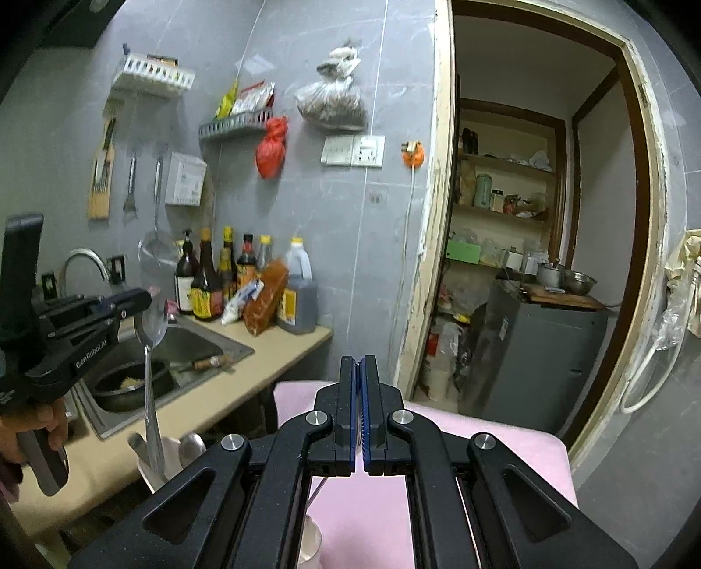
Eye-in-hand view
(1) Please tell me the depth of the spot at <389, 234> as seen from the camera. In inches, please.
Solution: 26.0 inches
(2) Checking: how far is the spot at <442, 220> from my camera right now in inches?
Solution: 25.0 inches
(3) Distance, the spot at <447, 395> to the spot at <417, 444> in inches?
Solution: 70.0 inches
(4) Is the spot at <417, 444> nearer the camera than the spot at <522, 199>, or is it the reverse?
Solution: The spot at <417, 444>
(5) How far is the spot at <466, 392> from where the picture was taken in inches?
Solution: 56.4 inches
